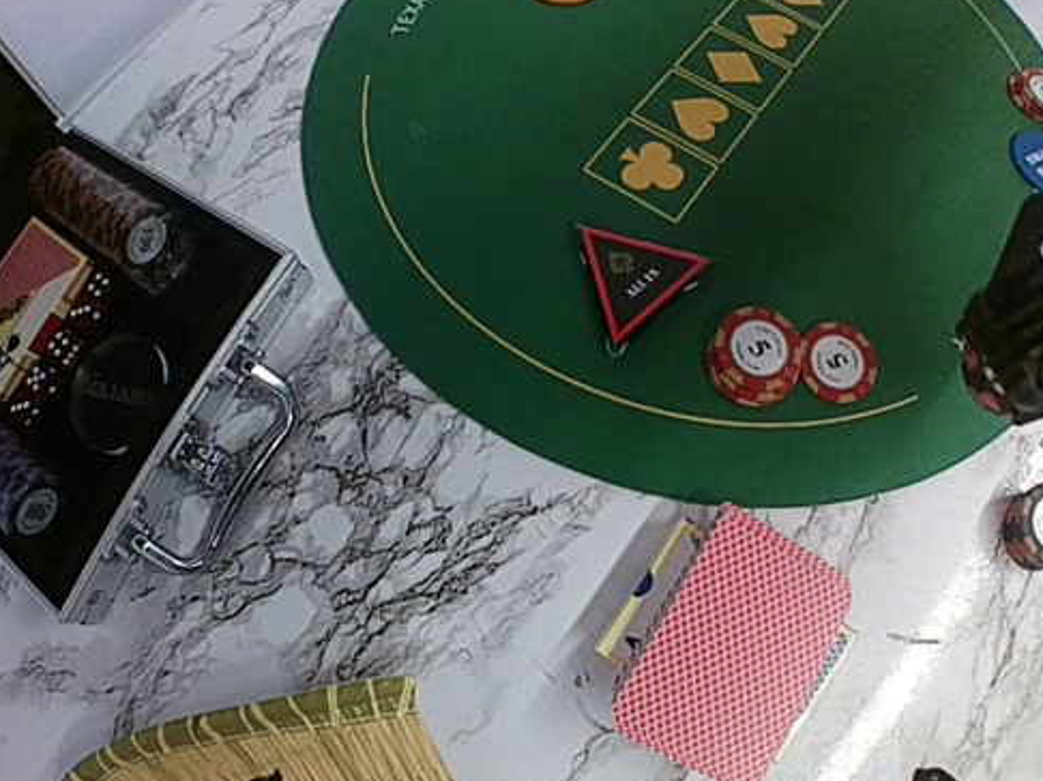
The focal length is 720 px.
**Question:** Is the red-backed card deck seen at (713,694) less or more of a hazard to an arm working on the right side of the view than to one on the left?
**Answer:** More

**Question:** Sorting the dark triangular marker seen at (636,273) and the red-backed card deck seen at (713,694) by pixel row counted from the top, largest first, which ends up first in the list: the dark triangular marker seen at (636,273) or the red-backed card deck seen at (713,694)?
**Answer:** The red-backed card deck

